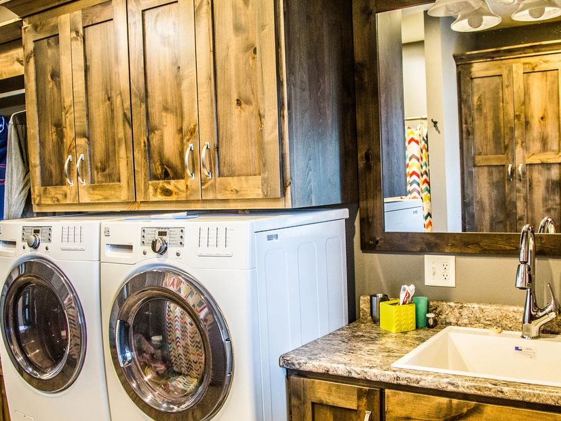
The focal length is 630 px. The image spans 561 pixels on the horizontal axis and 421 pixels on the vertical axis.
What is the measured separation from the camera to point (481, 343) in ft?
6.99

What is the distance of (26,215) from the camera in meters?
3.12

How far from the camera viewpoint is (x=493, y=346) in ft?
6.91

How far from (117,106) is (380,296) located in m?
1.24

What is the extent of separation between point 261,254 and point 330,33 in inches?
35.1

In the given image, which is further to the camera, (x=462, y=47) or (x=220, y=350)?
(x=462, y=47)

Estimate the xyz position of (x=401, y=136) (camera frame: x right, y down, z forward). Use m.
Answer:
(0.45, -0.28, 2.36)

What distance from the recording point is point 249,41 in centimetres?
202

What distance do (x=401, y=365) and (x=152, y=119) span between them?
1.23m

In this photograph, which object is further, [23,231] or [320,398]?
[23,231]

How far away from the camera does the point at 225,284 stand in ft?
6.00

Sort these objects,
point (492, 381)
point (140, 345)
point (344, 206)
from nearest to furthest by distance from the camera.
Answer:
point (492, 381)
point (140, 345)
point (344, 206)

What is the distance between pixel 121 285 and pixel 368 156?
102 cm

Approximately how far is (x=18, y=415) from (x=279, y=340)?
51.6 inches

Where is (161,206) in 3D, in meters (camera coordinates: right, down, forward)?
(-0.45, -0.02, 2.32)

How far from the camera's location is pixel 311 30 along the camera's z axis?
212cm

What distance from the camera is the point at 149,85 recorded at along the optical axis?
2.28 m

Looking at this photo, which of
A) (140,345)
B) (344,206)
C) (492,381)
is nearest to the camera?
(492,381)

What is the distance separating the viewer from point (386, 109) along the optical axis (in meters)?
2.35

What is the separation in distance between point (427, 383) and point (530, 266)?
1.81 ft

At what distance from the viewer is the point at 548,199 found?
2098 millimetres

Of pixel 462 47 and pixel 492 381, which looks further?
pixel 462 47

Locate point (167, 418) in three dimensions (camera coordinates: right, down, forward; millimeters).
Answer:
(-361, 666, 1981)
